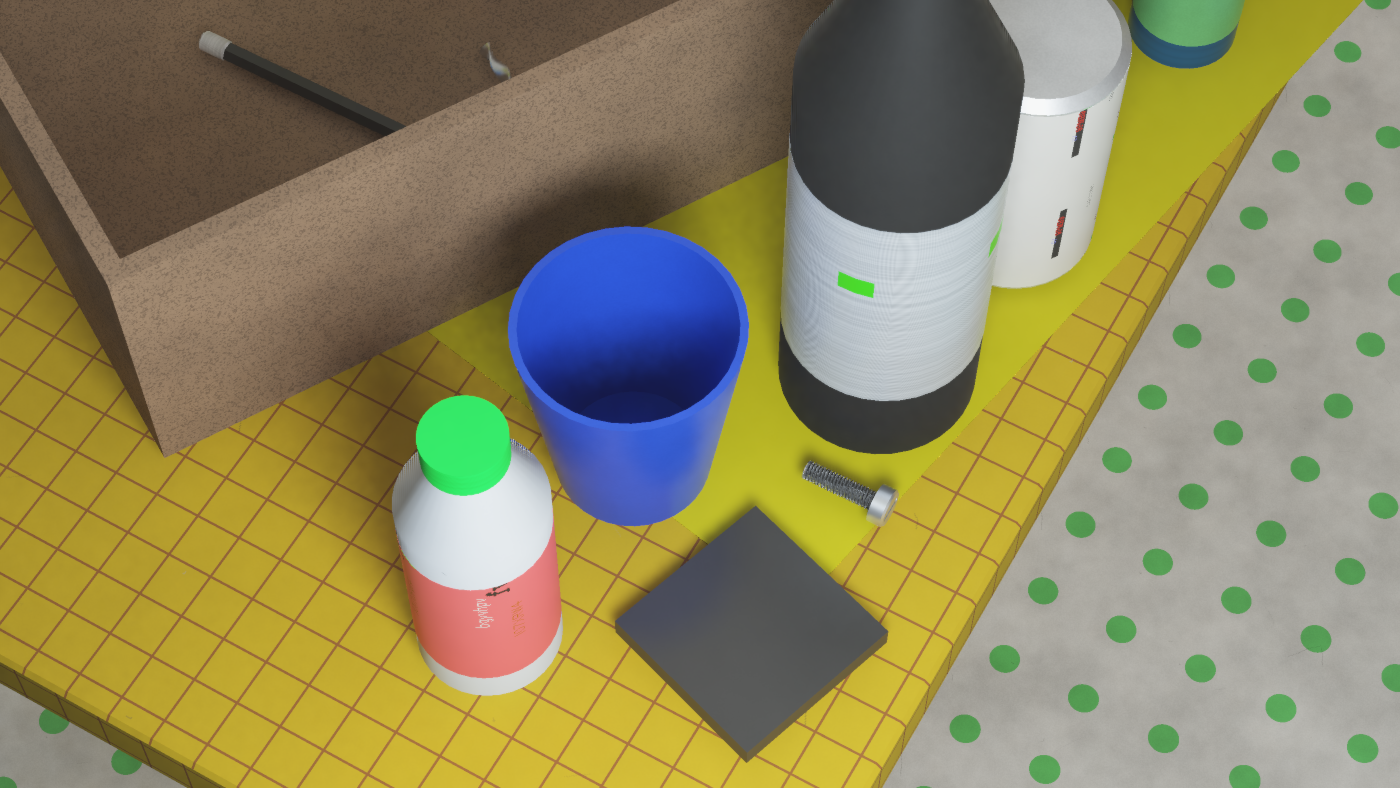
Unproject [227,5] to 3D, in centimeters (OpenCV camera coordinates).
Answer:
(-19.6, -16.1, 117.5)

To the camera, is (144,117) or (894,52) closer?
(894,52)

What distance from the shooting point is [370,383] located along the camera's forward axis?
1.09 meters

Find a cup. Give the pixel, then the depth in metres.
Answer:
(629, 364), 1.067 metres

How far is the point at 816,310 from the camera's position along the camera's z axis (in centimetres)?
100.4

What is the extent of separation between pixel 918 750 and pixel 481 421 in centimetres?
92.8

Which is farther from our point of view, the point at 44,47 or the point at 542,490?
the point at 44,47

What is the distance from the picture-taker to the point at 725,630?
1023 millimetres

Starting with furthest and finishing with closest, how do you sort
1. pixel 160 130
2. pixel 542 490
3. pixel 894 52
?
pixel 160 130 > pixel 542 490 > pixel 894 52

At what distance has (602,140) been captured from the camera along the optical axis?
41.68 inches

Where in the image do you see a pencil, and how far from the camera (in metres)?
(297, 84), 1.144 metres

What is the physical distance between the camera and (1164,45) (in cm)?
115.4

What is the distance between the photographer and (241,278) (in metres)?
1.00

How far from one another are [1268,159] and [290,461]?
1.12 metres

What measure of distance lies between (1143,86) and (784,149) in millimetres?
152

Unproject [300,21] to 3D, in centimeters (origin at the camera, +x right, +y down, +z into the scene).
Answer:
(-16.5, -15.4, 117.0)

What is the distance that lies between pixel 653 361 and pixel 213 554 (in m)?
0.18

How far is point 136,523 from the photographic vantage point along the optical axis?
105.5cm

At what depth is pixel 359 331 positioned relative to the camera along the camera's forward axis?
1.07 meters
